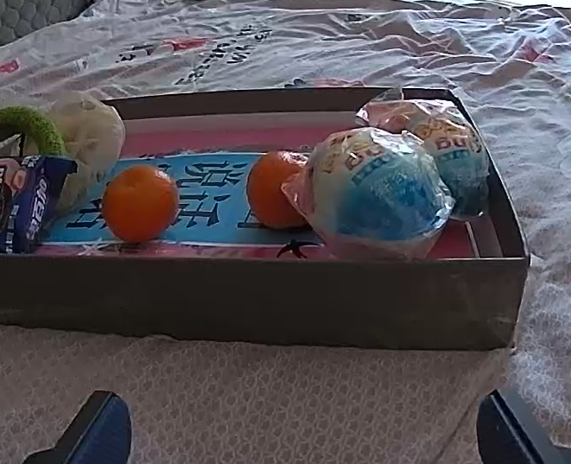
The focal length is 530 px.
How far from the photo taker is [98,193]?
0.990ft

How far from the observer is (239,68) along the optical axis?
543 mm

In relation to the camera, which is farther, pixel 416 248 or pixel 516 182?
pixel 516 182

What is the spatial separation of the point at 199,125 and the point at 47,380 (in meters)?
0.26

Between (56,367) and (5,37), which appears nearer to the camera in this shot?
(56,367)

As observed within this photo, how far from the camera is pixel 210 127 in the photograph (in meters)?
0.39

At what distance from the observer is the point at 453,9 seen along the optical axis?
800mm

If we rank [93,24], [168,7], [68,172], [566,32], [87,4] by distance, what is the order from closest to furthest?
1. [68,172]
2. [566,32]
3. [93,24]
4. [168,7]
5. [87,4]

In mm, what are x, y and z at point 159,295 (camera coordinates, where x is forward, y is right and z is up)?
(190, -46, -23)

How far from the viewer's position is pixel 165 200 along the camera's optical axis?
0.800 feet

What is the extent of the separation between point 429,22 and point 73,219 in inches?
23.96

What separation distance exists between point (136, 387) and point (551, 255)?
18.8 cm

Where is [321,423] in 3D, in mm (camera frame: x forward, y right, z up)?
(154, 11, -58)

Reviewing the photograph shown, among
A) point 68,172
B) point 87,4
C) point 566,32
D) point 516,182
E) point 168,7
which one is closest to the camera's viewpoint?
point 68,172

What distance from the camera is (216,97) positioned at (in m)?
0.39

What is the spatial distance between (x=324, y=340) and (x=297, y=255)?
0.05m

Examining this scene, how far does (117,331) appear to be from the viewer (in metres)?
0.20

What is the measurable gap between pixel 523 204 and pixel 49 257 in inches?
9.31

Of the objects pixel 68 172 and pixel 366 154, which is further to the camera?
pixel 68 172

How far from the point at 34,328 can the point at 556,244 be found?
242 millimetres

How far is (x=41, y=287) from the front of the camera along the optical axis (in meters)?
0.20

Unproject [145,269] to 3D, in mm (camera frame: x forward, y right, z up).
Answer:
(185, -50, -13)

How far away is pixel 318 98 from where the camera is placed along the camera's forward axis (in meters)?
0.37
